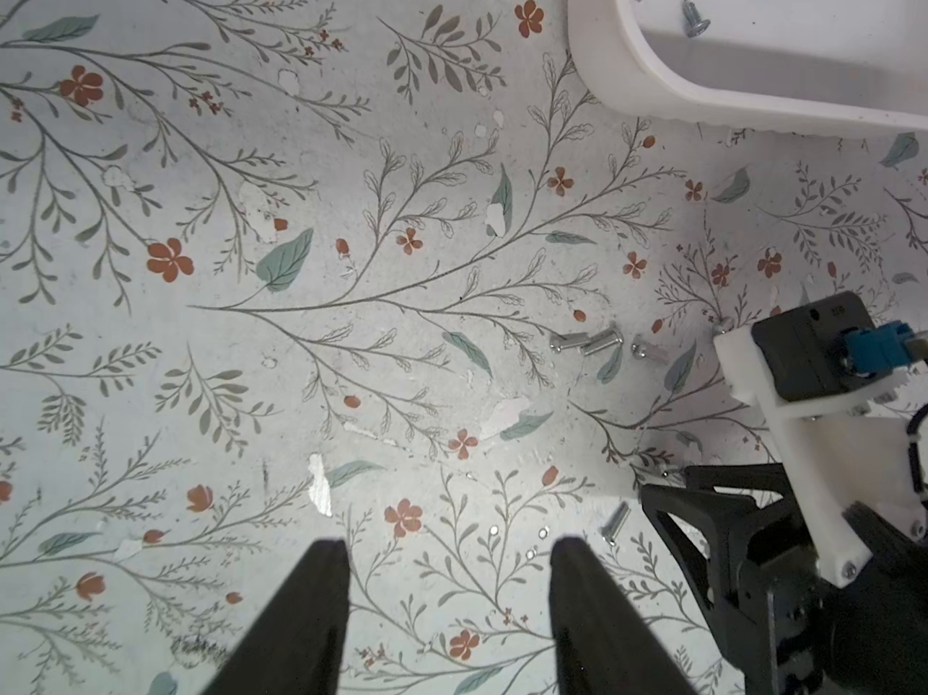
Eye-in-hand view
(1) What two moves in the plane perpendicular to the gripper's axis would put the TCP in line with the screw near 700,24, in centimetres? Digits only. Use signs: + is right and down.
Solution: 12.9, -9.0
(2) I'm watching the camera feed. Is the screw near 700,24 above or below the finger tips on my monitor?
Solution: Above
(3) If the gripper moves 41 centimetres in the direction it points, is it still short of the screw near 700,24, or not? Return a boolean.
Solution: False
